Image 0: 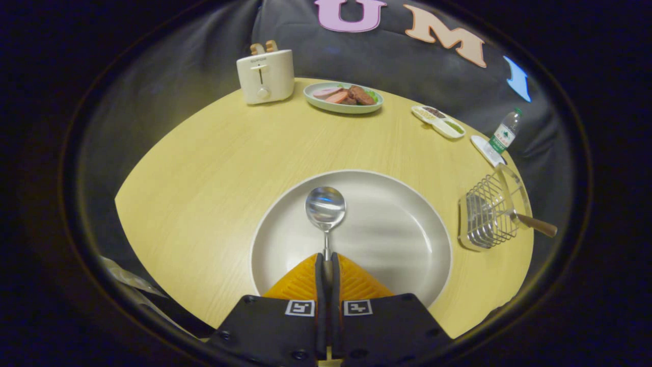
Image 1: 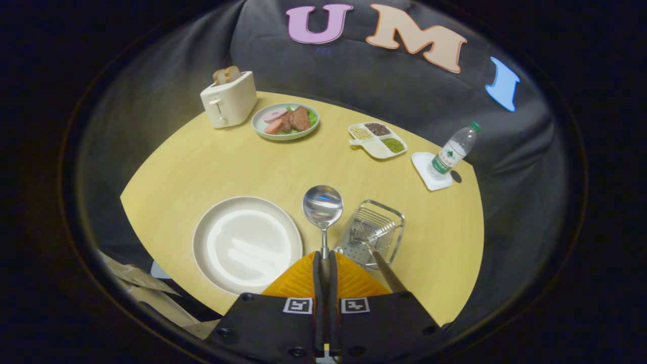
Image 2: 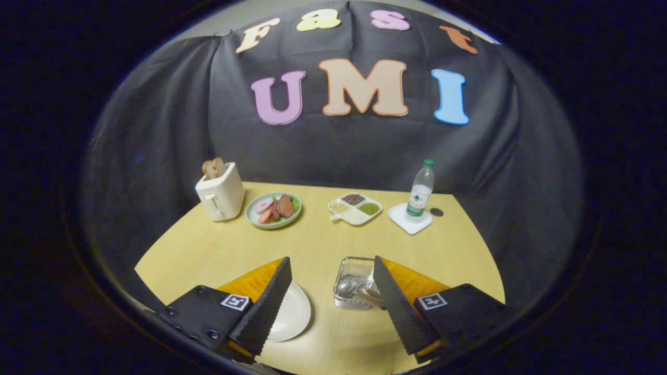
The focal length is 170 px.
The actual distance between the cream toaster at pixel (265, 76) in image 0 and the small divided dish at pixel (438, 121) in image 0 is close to four hundred sixty-three millimetres.
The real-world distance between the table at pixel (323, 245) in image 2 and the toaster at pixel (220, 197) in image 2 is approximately three hundred eighty-seven millimetres.
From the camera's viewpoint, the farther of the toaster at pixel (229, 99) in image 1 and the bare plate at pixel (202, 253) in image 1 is the toaster.
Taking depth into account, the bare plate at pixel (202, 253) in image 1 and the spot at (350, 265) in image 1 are two hundred eighty-two millimetres apart.
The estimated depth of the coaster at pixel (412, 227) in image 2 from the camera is four hundred seventy-six millimetres.
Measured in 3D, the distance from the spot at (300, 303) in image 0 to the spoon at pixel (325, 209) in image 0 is one hundred twenty millimetres.
